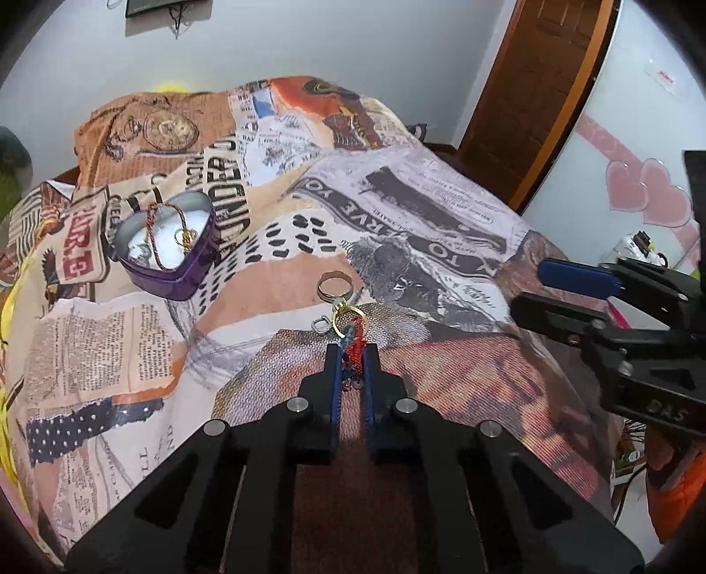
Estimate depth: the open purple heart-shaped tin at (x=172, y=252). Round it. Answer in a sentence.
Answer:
The open purple heart-shaped tin at (x=172, y=252) has a depth from the camera of 7 inches.
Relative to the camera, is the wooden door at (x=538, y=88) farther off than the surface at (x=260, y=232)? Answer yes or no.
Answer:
yes
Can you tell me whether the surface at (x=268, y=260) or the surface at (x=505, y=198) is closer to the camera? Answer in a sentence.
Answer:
Of the surface at (x=268, y=260) and the surface at (x=505, y=198), nearest the camera position is the surface at (x=268, y=260).
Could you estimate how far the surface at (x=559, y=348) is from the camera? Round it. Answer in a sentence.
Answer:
The surface at (x=559, y=348) appears at a camera distance of 7 inches.
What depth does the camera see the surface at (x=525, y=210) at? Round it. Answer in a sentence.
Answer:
The distance between the camera and the surface at (x=525, y=210) comes out to 42 inches.
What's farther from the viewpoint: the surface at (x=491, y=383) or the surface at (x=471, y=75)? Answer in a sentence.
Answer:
Between the surface at (x=491, y=383) and the surface at (x=471, y=75), the object deeper in the scene is the surface at (x=471, y=75).
